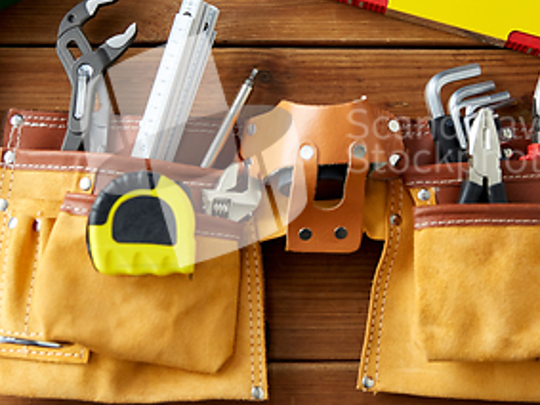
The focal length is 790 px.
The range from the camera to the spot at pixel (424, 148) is 58.3 cm.
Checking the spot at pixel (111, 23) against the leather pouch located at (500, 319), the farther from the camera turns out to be the spot at pixel (111, 23).
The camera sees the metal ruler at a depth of 55.6 cm.
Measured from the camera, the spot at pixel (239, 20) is 63.6 cm away.
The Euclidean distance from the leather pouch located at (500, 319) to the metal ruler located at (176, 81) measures 28.0 cm.
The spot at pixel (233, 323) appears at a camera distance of 56.8 cm.
